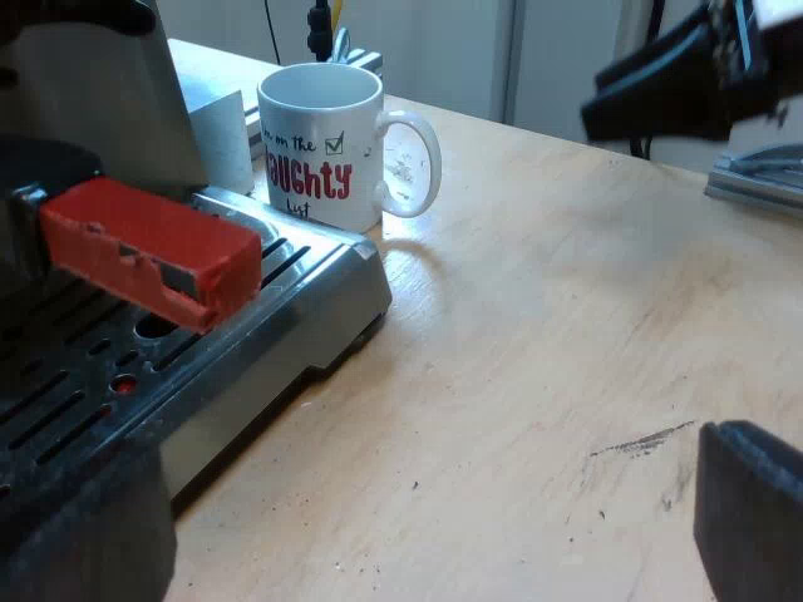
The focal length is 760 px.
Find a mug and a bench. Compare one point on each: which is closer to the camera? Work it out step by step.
Mug: pixel (329, 141), depth ≈ 47.7 cm
Bench: pixel (538, 365), depth ≈ 42.6 cm
Depths: 42.6 < 47.7
Closer: bench
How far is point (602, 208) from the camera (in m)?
0.570
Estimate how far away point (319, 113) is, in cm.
46.5
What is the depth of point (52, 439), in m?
0.299
